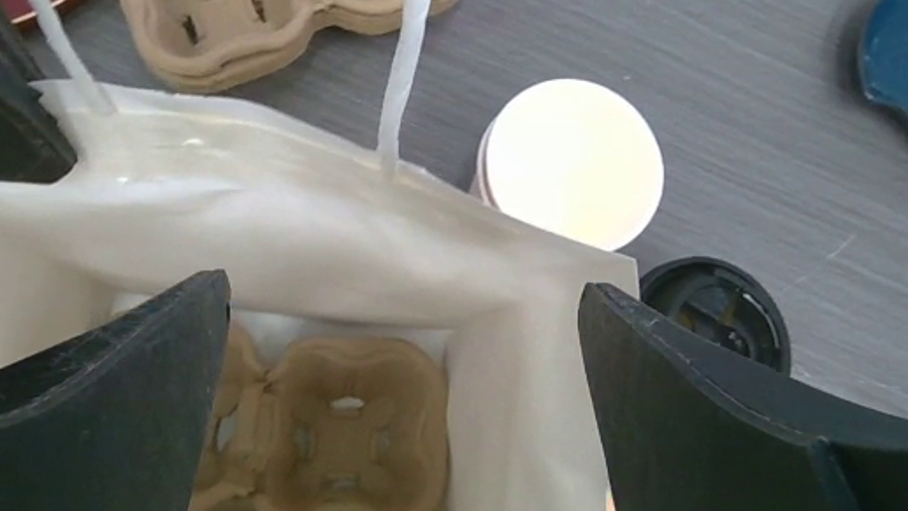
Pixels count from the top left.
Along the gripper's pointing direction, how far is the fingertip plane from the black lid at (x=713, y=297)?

The black lid at (x=713, y=297) is 9.9 centimetres ahead.

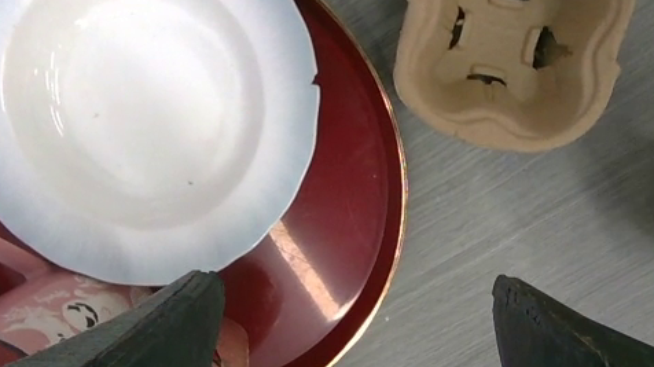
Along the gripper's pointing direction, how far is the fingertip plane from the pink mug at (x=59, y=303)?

The pink mug at (x=59, y=303) is 6.3 centimetres ahead.

